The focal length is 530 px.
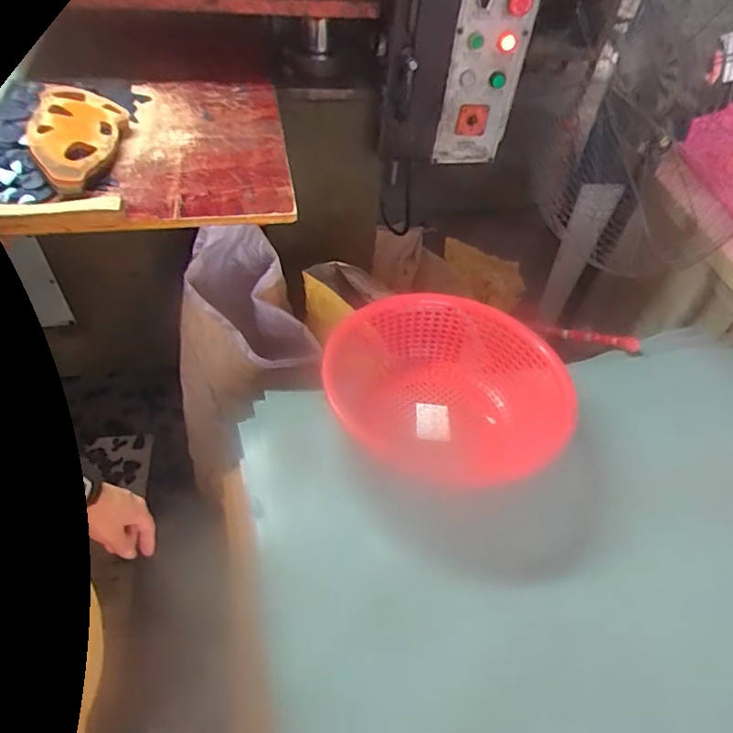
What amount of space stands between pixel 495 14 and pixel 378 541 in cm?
90.8

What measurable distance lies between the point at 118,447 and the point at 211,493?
317 millimetres

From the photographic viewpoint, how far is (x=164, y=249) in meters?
1.131

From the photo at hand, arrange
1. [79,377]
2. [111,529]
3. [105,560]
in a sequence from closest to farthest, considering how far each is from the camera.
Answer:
[111,529], [105,560], [79,377]

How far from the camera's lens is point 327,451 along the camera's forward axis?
81.5cm

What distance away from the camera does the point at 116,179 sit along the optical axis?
73.3 centimetres

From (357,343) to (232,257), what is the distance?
0.533m

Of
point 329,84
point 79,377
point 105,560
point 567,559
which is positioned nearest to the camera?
point 567,559

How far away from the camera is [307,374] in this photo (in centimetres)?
95.8

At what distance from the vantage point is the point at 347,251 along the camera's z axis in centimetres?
126.6

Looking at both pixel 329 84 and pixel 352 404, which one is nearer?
pixel 352 404

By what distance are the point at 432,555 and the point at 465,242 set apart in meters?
1.628

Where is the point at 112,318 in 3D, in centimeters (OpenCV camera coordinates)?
(-65.7, -12.4, 137.1)

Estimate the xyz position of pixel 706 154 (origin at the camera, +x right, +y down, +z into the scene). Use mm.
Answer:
(782, -488, 1219)

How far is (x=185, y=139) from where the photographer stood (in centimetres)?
81.0

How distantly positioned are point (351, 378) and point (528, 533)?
0.350m

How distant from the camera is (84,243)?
1159 millimetres

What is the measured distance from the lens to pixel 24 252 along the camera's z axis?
4.049 feet

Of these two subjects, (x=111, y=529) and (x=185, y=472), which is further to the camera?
(x=185, y=472)

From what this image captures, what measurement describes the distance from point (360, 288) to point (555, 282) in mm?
844

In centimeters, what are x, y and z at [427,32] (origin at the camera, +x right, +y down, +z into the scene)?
(10.7, -58.7, 93.0)

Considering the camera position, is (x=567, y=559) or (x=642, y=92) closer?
(x=567, y=559)

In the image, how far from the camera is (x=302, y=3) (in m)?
0.882
